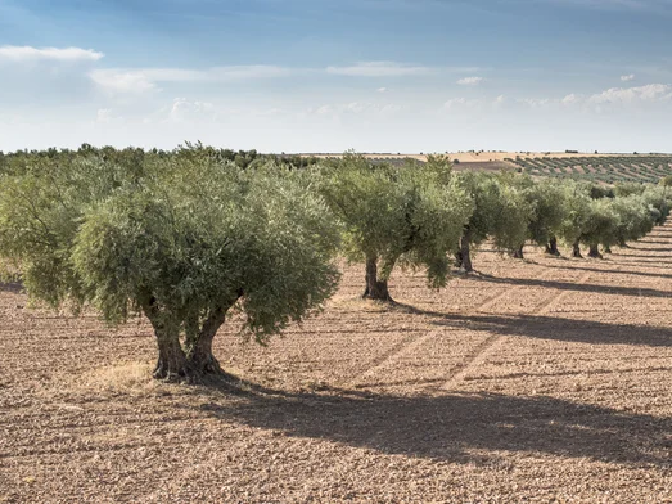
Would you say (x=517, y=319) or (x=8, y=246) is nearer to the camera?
(x=8, y=246)

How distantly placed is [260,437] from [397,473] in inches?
142

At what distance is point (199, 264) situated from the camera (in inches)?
731

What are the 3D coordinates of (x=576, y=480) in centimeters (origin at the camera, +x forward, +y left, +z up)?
(1508, -494, -469)

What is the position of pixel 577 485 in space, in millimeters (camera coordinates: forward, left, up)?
(14835, -4885, -4716)

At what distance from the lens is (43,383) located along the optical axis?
819 inches

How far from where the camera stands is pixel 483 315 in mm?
34639

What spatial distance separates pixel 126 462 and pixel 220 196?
832 cm

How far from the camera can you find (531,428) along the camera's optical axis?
59.6 feet

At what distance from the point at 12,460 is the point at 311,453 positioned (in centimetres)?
621

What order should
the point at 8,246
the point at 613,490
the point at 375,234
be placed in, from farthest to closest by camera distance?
the point at 375,234
the point at 8,246
the point at 613,490

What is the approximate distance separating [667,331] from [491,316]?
299 inches

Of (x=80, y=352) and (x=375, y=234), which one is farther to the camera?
(x=375, y=234)

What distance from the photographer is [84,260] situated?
18607 mm

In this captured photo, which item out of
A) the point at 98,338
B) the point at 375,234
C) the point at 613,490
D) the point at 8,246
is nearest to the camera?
the point at 613,490

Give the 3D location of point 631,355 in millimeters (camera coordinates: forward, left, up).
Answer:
(26560, -10713, -3749)

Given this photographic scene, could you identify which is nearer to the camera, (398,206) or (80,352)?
(80,352)

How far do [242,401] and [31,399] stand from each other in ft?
17.8

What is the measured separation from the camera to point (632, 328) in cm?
3219

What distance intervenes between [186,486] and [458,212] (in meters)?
21.2

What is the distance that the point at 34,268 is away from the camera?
20.6 metres

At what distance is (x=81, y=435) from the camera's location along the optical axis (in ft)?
55.3

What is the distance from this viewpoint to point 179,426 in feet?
57.9
